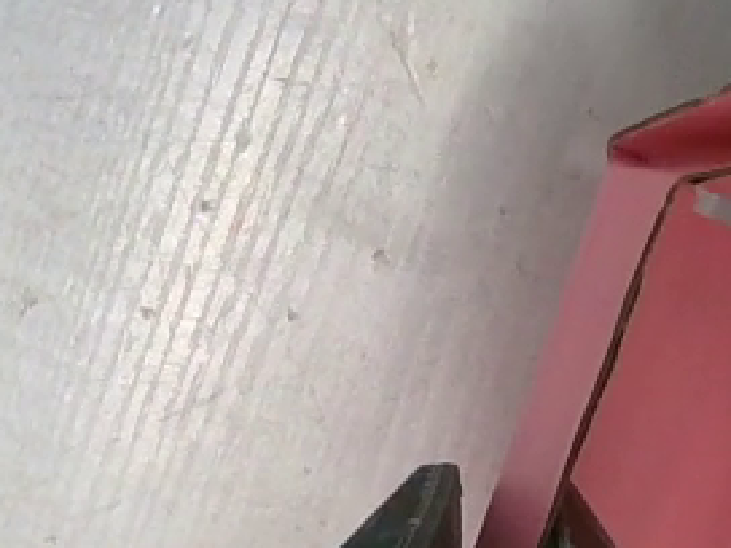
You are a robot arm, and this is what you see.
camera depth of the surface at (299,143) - 206 millimeters.
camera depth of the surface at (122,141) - 209 millimeters.
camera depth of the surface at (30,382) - 217 millimeters.
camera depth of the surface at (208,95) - 206 millimeters.
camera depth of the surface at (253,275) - 211 millimeters.
